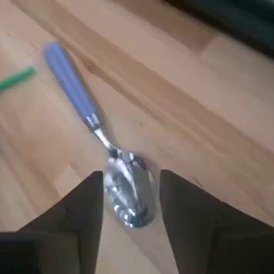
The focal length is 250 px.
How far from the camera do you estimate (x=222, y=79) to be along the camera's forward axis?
14.8 centimetres

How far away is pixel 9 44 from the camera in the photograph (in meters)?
0.229

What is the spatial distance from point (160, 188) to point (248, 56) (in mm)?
94

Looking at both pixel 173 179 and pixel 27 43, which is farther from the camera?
pixel 27 43

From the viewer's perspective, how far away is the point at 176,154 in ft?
0.501

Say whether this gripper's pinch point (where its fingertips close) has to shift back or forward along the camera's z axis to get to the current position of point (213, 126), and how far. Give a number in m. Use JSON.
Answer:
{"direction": "forward", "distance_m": 0.037}

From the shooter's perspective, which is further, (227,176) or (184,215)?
(227,176)

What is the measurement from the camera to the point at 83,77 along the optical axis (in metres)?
0.188

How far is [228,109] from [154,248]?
0.092m

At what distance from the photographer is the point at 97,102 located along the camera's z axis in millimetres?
180

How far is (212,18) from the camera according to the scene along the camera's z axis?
0.506 ft

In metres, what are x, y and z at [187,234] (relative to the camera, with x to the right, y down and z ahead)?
(0.016, 0.031, 0.079)

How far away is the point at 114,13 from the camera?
0.184m

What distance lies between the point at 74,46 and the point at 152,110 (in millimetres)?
89

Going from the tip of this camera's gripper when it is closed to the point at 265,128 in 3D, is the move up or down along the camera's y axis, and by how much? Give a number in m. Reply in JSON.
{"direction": "up", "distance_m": 0.024}

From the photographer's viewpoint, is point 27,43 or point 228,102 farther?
point 27,43

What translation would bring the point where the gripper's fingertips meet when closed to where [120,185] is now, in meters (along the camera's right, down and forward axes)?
(-0.009, 0.011, 0.045)

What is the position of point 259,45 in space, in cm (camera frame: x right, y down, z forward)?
(6.6, -5.0, 14.3)

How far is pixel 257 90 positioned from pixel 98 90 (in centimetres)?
10.2

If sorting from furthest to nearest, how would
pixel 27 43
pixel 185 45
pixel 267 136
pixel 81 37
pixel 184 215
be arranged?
pixel 27 43
pixel 81 37
pixel 185 45
pixel 267 136
pixel 184 215

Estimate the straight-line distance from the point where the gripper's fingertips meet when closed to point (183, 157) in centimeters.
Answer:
5.1

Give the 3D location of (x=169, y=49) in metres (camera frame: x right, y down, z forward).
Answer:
(0.021, -0.057, 0.163)

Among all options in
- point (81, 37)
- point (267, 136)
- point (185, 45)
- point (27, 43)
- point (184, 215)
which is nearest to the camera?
point (184, 215)

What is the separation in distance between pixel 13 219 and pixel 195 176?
152 millimetres

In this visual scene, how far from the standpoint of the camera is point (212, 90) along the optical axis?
0.149m

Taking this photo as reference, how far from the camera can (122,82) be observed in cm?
17.3
